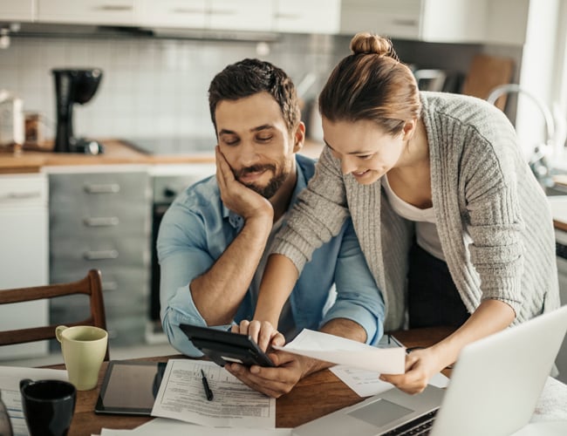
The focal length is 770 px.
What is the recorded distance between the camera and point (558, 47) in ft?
11.5

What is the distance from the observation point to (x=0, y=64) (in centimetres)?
360

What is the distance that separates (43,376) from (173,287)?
38cm

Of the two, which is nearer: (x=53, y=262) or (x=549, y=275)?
(x=549, y=275)

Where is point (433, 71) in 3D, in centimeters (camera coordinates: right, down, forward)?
(79, -77, 403)

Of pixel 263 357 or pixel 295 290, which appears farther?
pixel 295 290

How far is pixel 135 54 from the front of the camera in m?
3.85

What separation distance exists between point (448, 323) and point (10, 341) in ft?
3.64

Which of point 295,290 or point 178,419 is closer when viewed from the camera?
point 178,419

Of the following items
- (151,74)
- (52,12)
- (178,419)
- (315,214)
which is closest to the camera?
(178,419)

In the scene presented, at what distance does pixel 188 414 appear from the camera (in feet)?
4.40

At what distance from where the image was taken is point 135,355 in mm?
3494

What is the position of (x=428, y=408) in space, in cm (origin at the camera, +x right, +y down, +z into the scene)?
(26, 35, 139)

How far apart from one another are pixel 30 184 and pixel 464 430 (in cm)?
243

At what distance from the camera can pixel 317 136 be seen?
4.07 metres

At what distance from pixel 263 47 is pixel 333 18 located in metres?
0.46

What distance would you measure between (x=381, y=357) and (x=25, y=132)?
2.76 metres

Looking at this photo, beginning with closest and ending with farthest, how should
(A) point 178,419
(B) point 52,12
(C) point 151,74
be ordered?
(A) point 178,419, (B) point 52,12, (C) point 151,74

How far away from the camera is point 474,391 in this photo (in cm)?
111

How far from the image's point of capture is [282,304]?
168cm

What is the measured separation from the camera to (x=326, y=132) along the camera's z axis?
1.58 metres

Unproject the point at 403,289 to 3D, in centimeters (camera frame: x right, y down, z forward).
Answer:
(31, 18, 199)

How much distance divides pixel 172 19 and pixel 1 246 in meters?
1.26
